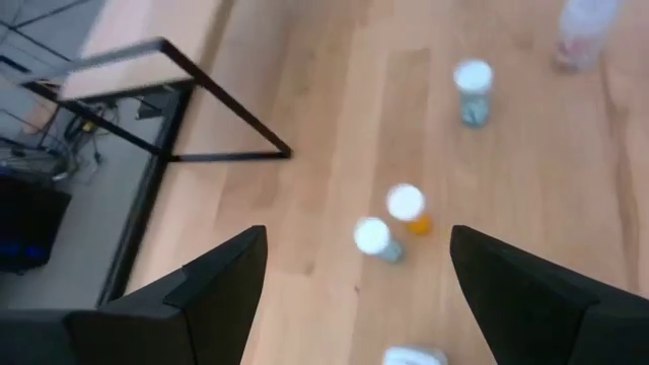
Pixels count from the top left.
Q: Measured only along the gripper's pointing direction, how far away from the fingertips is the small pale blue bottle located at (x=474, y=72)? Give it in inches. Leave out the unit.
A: 6.6
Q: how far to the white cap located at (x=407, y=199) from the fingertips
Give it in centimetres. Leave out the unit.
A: 13.5
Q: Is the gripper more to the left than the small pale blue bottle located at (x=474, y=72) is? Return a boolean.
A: true
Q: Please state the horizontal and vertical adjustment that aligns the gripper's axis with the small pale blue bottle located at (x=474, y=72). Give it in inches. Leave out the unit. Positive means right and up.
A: [4.0, 2.1]
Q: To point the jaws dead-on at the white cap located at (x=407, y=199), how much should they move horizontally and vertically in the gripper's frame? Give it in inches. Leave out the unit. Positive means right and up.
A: [1.9, -1.3]
